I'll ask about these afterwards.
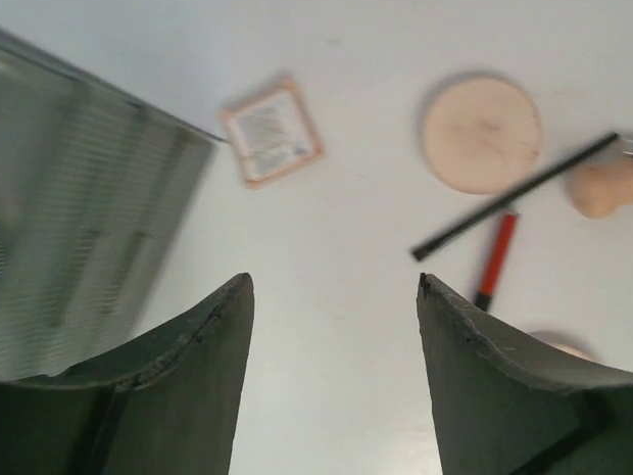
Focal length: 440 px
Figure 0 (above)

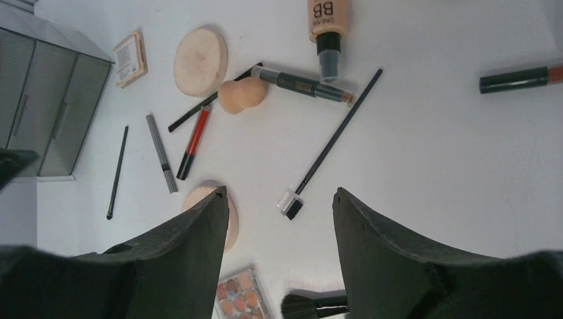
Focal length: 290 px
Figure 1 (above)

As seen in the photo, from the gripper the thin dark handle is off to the right.
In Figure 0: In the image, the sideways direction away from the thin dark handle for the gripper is left.
